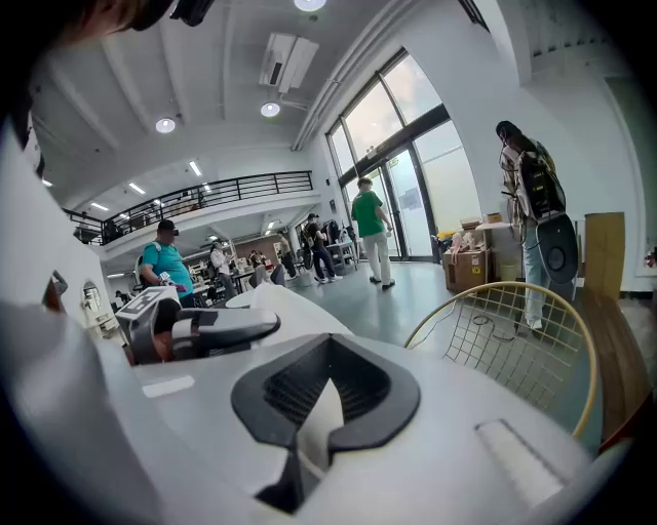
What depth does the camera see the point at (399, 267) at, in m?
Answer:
In camera coordinates, the point at (399, 267) has a depth of 2.98 m.
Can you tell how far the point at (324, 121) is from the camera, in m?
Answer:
In this image, the depth of the point at (324, 121) is roughly 3.64 m.
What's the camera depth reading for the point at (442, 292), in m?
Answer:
The camera depth at the point at (442, 292) is 1.58 m.
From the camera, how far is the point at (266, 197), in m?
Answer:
The point at (266, 197) lies at roughly 4.30 m from the camera.
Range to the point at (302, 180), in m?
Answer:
Measured from the camera, the point at (302, 180) is 5.04 m away.
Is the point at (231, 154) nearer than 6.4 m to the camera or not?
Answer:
Yes
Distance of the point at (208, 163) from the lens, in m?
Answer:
The image puts the point at (208, 163) at a depth of 3.82 m.
